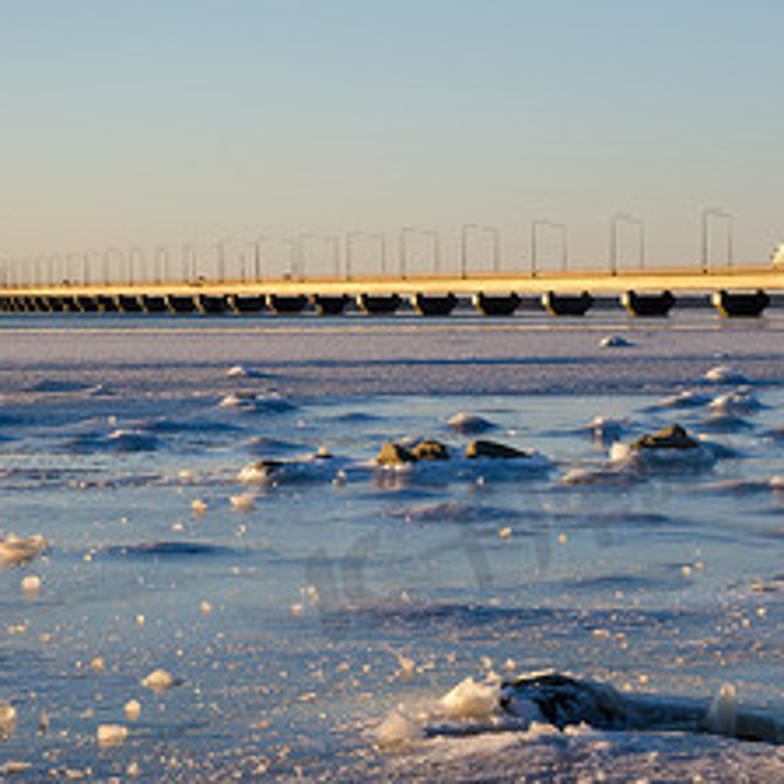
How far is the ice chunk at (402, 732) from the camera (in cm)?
679.3
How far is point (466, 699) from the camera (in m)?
7.08
